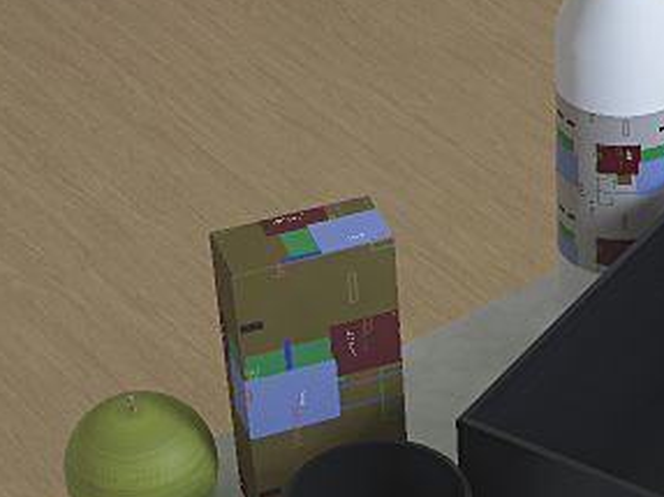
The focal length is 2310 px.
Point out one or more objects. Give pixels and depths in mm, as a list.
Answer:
- bottle [618,75]: 1247 mm
- box [308,340]: 1167 mm

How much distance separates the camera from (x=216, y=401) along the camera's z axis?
2575 mm

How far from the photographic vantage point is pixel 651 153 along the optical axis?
4.197ft

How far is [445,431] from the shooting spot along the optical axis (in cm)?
128.9

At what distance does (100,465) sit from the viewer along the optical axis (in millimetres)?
1192

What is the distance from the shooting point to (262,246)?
45.22 inches
